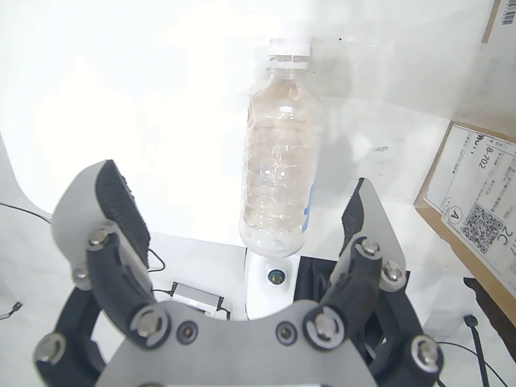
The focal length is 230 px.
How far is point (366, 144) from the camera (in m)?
0.220
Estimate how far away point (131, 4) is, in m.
0.194
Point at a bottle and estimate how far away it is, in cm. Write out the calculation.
Location: (285, 115)
Edges: (272, 256), (293, 39)
Apparent size = sqrt((293 - 272)^2 + (256 - 39)^2) = 218 px
Actual size ≈ 16.9 cm
Distance = focal length * actual size / apparent size = 230 * 16.9 / 218 = 17.8 cm
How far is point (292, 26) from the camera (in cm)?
18.7
